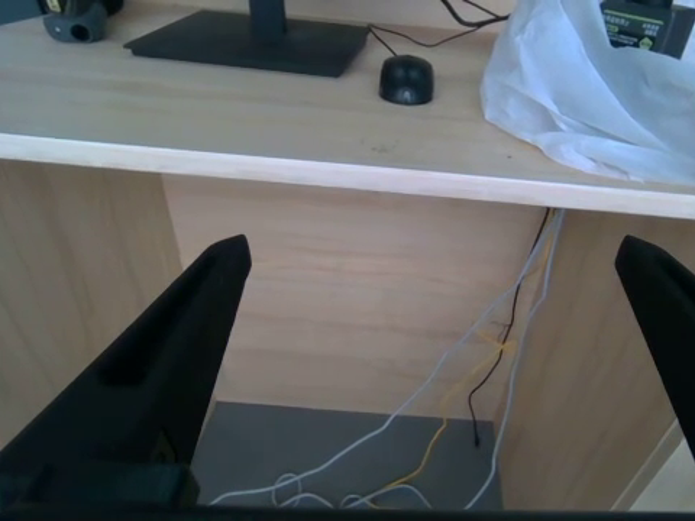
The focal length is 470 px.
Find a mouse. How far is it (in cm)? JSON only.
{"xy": [407, 74], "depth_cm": 40.7}
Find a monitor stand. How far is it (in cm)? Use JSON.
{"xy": [268, 42], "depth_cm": 50.1}
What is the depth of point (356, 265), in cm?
91.4
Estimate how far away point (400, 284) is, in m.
0.937
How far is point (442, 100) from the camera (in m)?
0.424
